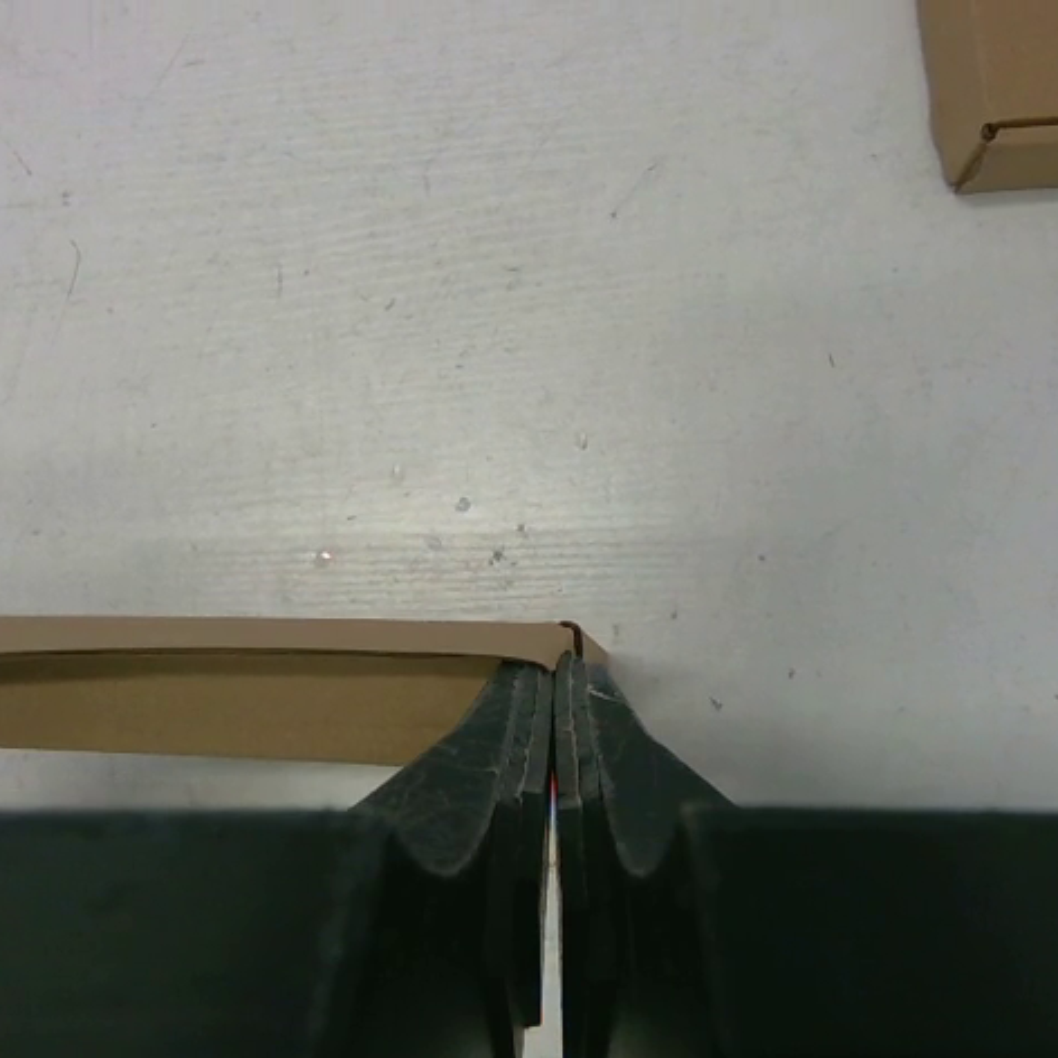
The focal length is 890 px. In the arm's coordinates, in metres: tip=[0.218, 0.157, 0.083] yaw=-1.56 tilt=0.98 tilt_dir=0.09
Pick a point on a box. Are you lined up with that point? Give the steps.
Box: at (142, 684)
Where the gripper would land if lowered vertically: (546, 645)
Offset right in the picture ≈ -0.075 m
Offset up in the picture ≈ -0.008 m
Picture right, in the arm's axes = (cos(yaw), sin(yaw)) = (cos(-1.56), sin(-1.56)) = (0.011, -1.000)
Picture up, in the arm's axes = (-sin(yaw), cos(yaw)) = (1.000, 0.011)
Move = offset right × picture right + offset up × picture up = -0.075 × (0.011, -1.000) + (-0.008) × (1.000, 0.011) = (-0.009, 0.075) m
Goal = tip + move = (0.218, 0.157) + (-0.009, 0.075) = (0.209, 0.232) m
Distance to move = √((-0.009)² + 0.075²) = 0.076 m
Lined up (within 0.02 m)? 0.076 ≥ 0.02, so no
